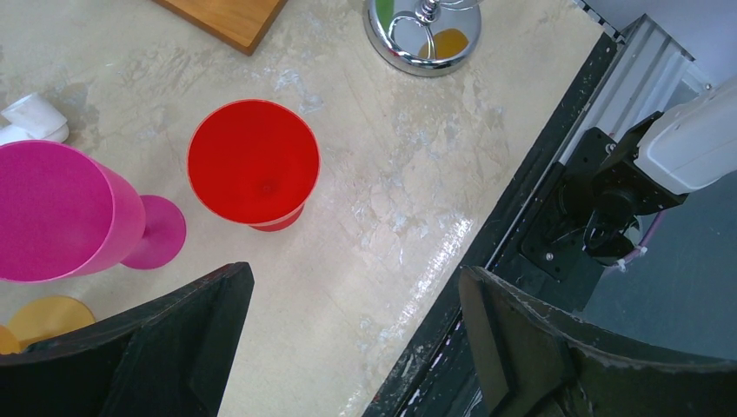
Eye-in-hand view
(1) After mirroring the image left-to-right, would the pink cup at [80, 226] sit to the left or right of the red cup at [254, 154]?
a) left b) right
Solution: b)
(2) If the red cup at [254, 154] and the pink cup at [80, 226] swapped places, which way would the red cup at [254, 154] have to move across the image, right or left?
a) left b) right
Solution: a)
